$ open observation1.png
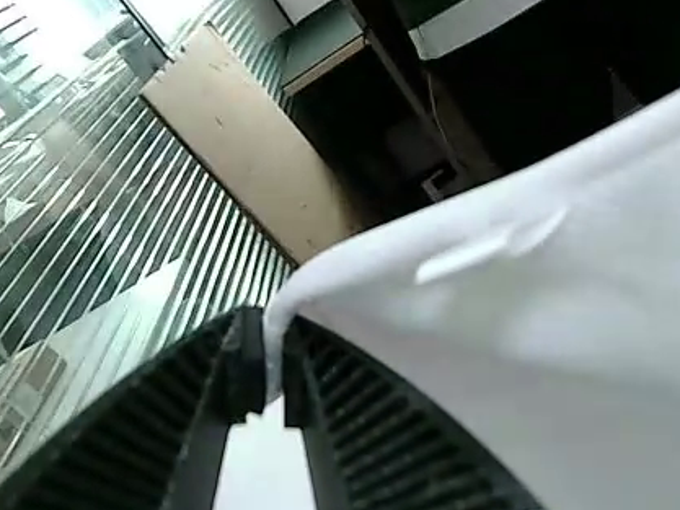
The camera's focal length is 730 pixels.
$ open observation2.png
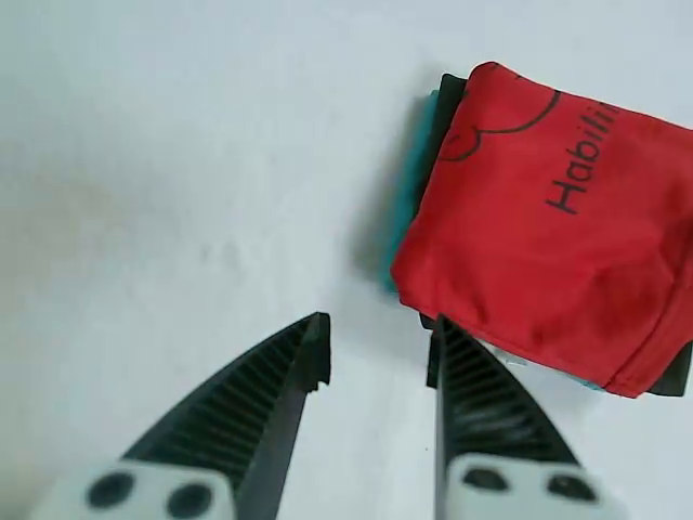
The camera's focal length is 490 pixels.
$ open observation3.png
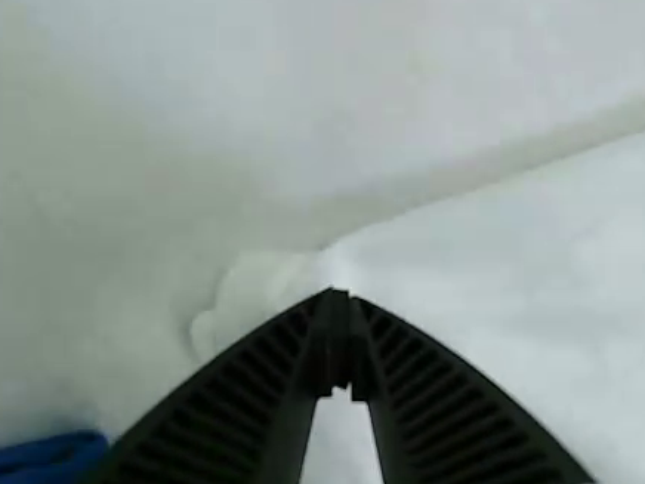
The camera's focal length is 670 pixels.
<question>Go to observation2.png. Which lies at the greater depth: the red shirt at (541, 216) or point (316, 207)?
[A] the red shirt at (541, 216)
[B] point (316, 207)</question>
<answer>B</answer>
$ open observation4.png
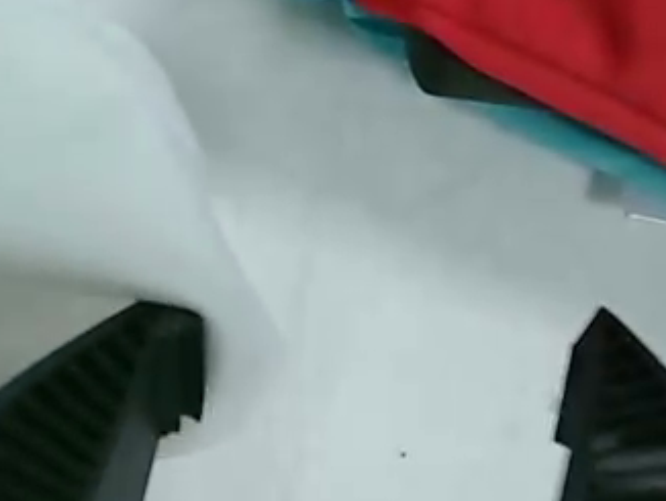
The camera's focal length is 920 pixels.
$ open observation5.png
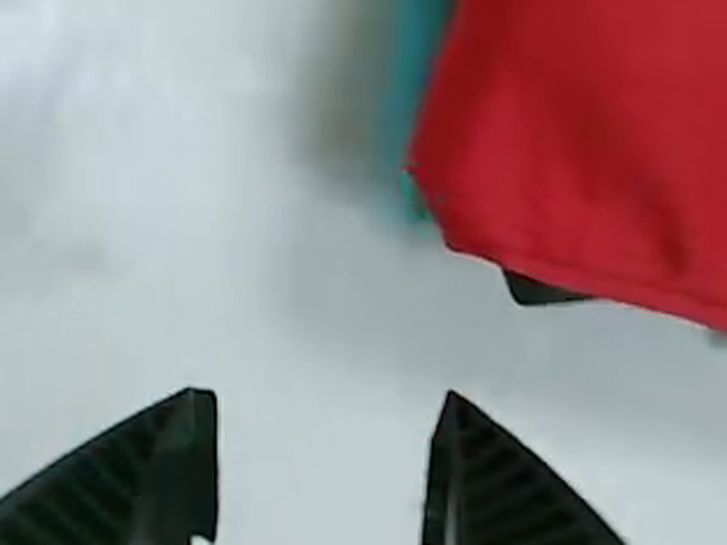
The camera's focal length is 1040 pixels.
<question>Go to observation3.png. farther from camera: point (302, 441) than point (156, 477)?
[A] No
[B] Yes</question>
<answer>B</answer>
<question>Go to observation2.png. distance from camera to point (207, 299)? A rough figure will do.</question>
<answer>1 ft</answer>
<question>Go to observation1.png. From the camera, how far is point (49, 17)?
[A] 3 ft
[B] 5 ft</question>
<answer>B</answer>
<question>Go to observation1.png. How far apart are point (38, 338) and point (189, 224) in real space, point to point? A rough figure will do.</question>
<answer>2 ft</answer>
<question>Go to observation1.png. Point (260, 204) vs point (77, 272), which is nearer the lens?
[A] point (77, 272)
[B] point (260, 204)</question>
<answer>A</answer>
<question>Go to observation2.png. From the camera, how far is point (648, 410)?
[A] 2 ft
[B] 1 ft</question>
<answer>B</answer>
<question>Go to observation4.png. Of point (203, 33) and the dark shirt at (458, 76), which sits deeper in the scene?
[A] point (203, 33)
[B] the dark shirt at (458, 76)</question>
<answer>A</answer>
